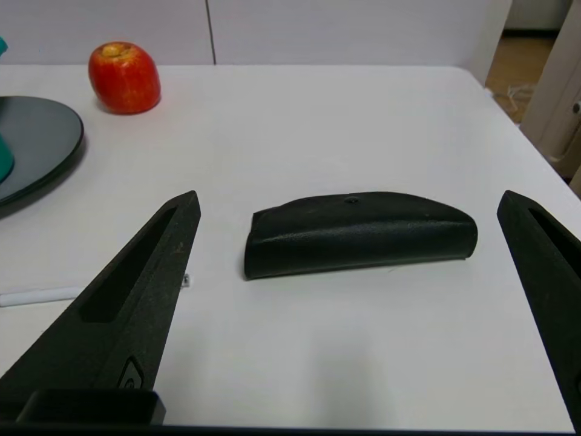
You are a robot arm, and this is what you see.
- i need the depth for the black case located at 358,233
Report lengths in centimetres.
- 28.5 centimetres
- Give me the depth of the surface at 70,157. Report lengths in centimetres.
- 39.0 centimetres
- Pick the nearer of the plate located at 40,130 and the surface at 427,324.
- the surface at 427,324
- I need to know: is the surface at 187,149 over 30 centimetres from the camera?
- yes
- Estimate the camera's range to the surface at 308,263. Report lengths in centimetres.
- 28.6 centimetres
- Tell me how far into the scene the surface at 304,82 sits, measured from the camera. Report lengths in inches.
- 22.6 inches
